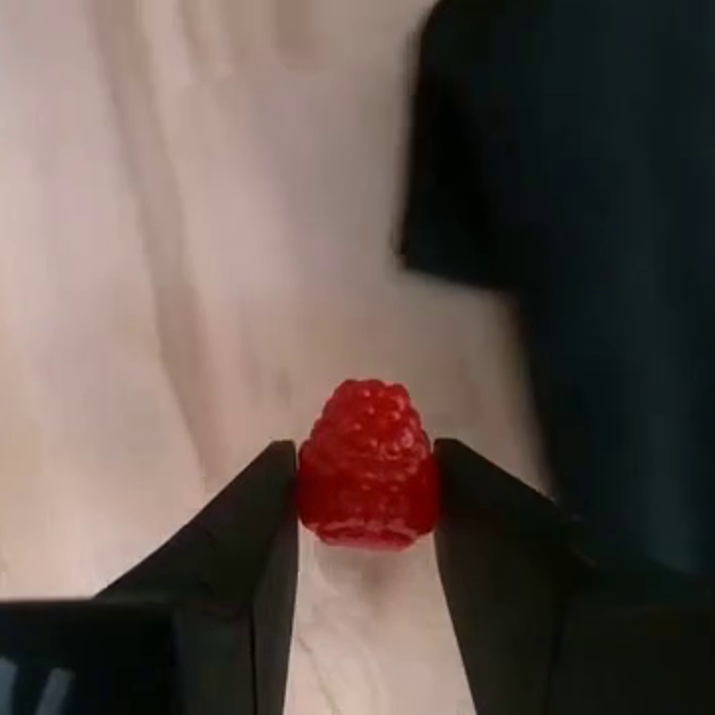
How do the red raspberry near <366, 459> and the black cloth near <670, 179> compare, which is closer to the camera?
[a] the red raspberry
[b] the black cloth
a
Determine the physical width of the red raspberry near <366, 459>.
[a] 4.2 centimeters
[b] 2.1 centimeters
b
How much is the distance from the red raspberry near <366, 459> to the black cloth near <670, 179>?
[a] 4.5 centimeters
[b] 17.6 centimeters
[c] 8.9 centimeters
c
